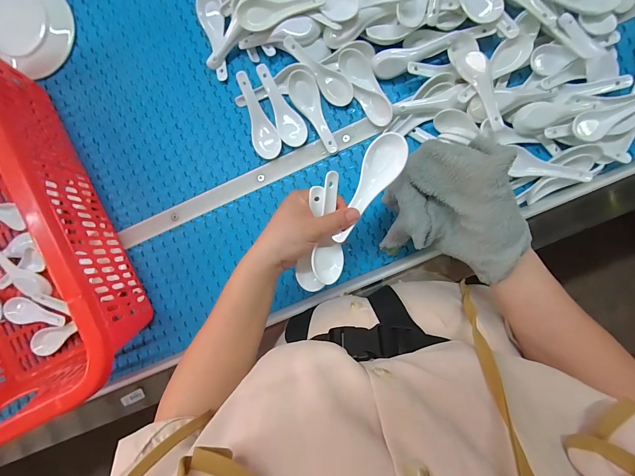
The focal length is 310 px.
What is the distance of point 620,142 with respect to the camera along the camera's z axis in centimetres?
44.1

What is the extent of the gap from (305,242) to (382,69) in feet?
0.979

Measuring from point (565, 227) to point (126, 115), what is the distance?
69.5 centimetres

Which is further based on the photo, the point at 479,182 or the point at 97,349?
the point at 97,349

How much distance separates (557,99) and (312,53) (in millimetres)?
359

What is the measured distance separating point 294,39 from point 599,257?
137.3 centimetres

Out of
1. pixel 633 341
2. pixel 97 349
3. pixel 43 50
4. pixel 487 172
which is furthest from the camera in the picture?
pixel 633 341

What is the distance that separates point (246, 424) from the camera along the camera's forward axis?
22.2cm

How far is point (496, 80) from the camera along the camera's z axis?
45.4 centimetres

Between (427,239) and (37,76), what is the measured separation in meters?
0.655

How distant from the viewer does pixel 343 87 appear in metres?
0.470

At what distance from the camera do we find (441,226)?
1.194ft

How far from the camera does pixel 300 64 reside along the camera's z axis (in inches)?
18.18

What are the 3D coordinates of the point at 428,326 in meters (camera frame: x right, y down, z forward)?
(0.110, 0.088, 0.312)

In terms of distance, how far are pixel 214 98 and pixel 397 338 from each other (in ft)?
1.457

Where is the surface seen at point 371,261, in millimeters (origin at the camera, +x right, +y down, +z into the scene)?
(85, 37, 490)

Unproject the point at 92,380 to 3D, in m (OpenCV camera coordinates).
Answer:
(-0.242, 0.154, 0.338)

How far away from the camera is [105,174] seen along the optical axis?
517 mm

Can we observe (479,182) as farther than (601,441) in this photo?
Yes

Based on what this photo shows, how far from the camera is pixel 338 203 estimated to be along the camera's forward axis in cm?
34.3

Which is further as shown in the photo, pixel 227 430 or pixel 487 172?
pixel 487 172

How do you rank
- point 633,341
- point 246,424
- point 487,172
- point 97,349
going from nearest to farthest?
point 246,424
point 487,172
point 97,349
point 633,341

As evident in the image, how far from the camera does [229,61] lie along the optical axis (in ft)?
1.608
